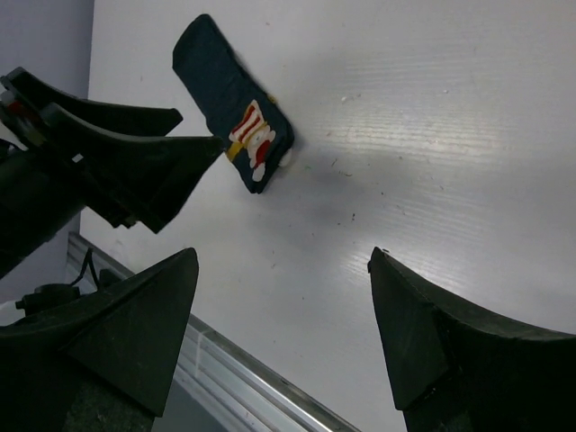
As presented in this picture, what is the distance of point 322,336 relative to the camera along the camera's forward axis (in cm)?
33.0

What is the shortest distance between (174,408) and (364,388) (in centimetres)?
32.7

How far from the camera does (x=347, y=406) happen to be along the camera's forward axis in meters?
0.313

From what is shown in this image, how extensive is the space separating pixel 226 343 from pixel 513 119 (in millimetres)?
371

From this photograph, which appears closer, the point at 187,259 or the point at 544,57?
the point at 187,259

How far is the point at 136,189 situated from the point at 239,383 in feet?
0.906

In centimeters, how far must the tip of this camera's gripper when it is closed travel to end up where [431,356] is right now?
7.9

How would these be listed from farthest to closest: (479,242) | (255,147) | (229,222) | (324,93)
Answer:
(229,222) → (255,147) → (324,93) → (479,242)

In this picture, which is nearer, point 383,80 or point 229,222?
point 383,80

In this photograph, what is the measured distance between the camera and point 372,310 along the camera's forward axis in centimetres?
29.6

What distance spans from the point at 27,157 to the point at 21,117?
23 millimetres

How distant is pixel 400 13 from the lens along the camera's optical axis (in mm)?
277

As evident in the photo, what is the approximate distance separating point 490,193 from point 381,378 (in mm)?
170

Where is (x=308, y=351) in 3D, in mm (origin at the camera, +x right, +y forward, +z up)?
(13, 341, -133)

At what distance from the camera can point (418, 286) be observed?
0.100 m

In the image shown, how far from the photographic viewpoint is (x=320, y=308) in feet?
1.085

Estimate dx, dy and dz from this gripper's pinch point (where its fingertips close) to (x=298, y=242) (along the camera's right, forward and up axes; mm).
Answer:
(8, 199, -9)

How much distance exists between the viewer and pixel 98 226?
676 mm

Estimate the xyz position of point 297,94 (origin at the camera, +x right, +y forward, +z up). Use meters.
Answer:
(0.002, 0.346, 0.117)

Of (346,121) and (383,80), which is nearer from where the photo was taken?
(383,80)

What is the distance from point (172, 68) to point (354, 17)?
295 millimetres

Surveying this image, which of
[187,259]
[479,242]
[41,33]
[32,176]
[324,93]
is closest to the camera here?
[187,259]

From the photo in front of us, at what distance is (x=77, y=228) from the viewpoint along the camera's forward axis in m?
0.762

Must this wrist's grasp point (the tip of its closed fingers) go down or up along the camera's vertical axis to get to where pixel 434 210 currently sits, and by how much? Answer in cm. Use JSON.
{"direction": "up", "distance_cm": 2.1}

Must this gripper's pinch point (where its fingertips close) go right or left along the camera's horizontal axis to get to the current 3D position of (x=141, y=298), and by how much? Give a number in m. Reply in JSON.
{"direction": "left", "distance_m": 0.036}

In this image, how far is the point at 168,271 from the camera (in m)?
0.116

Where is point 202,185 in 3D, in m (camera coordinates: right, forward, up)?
(-0.117, 0.449, 0.036)
